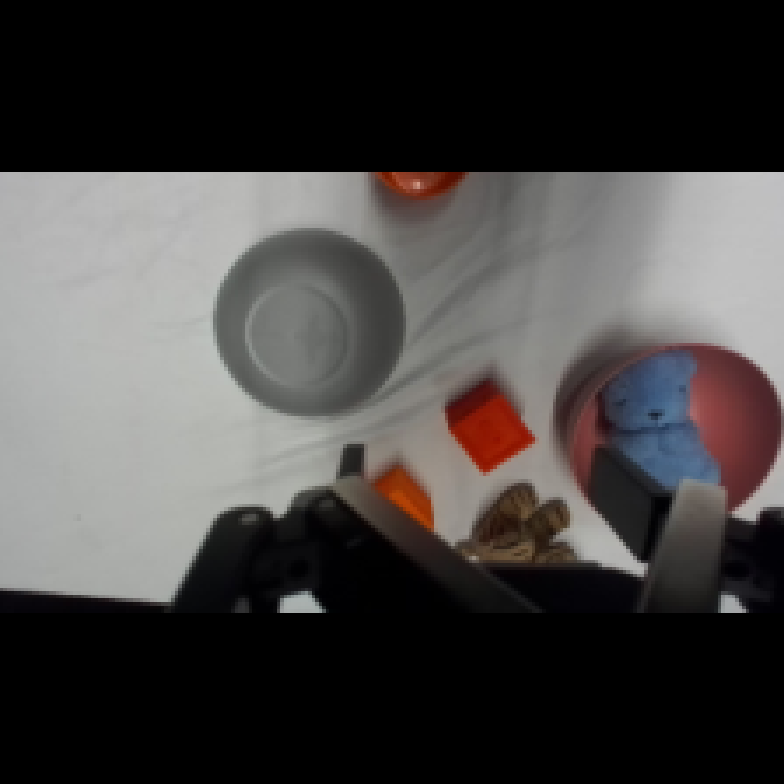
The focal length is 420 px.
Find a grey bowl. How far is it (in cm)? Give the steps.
Position in the image: (309, 323)
Opposite edges: (244, 256), (377, 390)
Apparent span = √((377 − 244)² + (390 − 256)²) = 189 px
Real span ≈ 16.1 cm
Depth = focal length × real span / apparent span = 420 × 16.1 / 189 = 35.8 cm
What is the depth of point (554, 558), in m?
0.439
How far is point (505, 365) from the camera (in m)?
0.415
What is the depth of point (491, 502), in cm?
45.3
